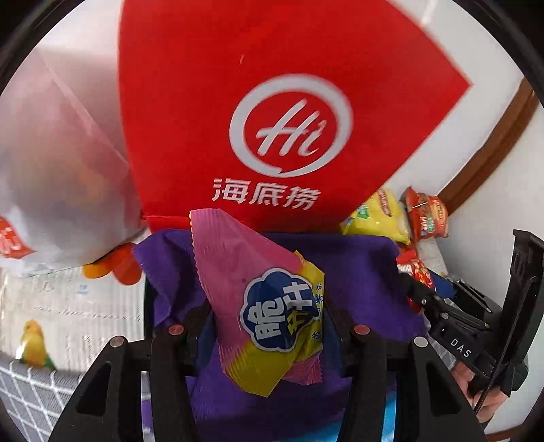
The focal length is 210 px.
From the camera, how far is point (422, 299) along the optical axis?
13.7cm

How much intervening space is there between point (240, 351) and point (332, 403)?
18.1 centimetres

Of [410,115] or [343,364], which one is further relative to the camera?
[410,115]

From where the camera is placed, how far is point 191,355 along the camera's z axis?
0.06 metres

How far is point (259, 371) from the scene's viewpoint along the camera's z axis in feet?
0.27

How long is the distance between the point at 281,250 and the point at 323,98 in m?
0.10

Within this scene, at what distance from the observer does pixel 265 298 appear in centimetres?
8.3

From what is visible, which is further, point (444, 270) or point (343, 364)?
point (444, 270)

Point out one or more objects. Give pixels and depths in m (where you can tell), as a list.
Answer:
- white plastic bag (51,170)
- red paper bag (272,102): 0.105 m
- purple cloth (357,272): 0.271 m

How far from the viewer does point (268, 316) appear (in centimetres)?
8.2

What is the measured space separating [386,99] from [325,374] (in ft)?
0.85

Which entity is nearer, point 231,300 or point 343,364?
point 343,364

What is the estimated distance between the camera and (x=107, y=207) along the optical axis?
152mm

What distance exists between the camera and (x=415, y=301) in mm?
144

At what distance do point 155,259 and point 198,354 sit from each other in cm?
13.3

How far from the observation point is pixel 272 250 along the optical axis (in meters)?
0.10

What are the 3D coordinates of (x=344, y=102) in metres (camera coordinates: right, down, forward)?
(0.049, -0.085, 0.107)

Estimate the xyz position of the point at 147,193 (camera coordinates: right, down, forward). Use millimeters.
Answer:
(-101, -36, 152)
